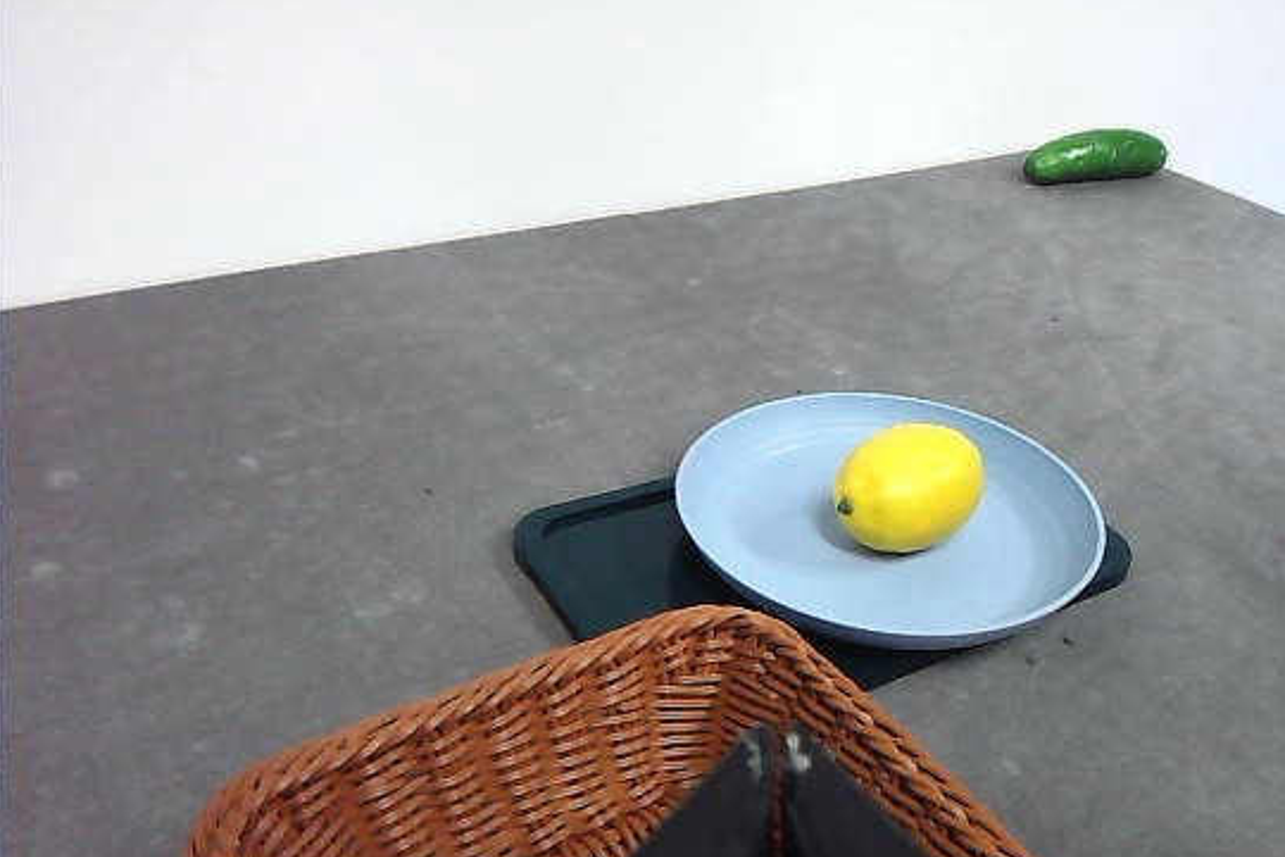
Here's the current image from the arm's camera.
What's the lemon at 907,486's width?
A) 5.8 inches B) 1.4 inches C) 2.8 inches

C) 2.8 inches

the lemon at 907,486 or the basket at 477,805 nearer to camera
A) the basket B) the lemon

A) the basket

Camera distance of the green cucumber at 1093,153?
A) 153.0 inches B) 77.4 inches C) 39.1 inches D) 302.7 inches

C) 39.1 inches

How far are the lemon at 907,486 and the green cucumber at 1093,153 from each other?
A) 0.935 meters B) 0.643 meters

B) 0.643 meters

